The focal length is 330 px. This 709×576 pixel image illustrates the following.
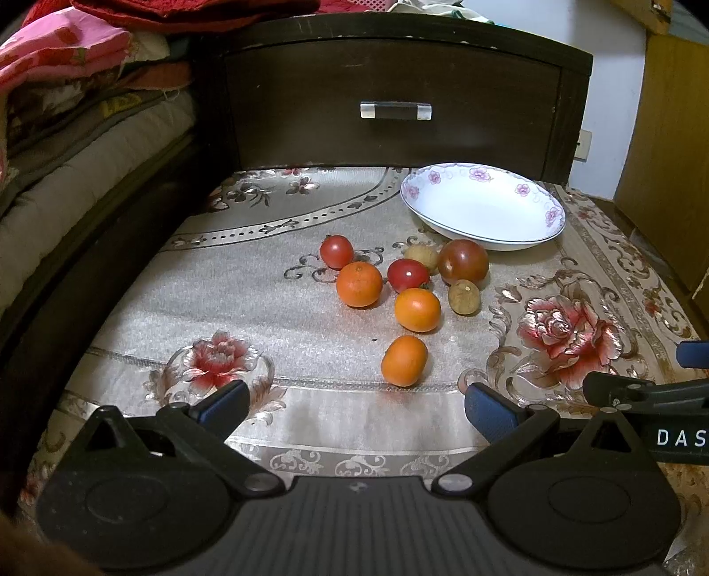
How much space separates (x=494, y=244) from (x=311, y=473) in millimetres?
224

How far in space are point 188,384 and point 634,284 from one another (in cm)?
41.4

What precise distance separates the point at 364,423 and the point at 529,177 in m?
0.422

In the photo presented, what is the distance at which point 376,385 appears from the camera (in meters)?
0.201

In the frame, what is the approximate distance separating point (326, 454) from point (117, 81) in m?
0.429

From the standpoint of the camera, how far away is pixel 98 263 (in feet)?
0.772

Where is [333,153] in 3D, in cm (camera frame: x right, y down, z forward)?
(-3.2, -21.0, 41.7)

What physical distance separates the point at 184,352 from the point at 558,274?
32.9cm

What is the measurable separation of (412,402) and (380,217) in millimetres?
219

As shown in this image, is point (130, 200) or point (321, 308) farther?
point (130, 200)

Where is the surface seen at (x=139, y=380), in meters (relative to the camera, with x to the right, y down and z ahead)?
(-0.156, 0.053, 0.195)

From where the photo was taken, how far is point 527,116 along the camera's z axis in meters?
0.344

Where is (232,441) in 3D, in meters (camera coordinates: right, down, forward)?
(-0.072, 0.078, 0.171)

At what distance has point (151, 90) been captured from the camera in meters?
0.276

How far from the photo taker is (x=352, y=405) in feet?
0.627

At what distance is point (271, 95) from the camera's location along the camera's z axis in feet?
1.176

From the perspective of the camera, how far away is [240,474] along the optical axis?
61mm

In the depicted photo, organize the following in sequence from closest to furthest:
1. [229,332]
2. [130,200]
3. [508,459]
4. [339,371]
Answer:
[508,459], [339,371], [229,332], [130,200]

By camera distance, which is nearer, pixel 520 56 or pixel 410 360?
pixel 410 360

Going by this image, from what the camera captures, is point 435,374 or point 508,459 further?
point 435,374

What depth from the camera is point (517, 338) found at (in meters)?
0.222

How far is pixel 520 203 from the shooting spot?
34.2cm

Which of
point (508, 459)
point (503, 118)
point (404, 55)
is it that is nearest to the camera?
point (508, 459)
